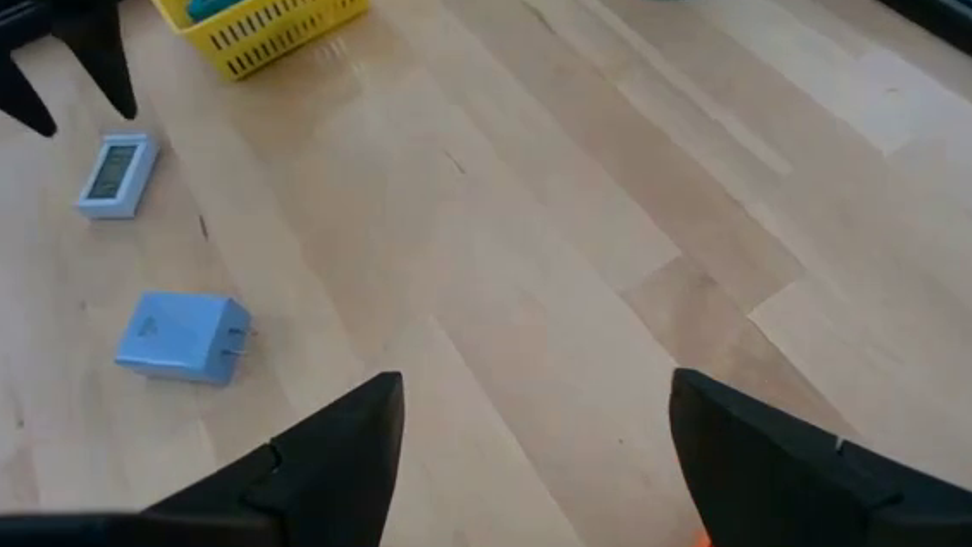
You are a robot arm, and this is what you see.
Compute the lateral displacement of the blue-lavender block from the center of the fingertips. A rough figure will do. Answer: Left: 18 centimetres.
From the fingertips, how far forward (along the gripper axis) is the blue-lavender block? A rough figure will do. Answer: 18 centimetres.
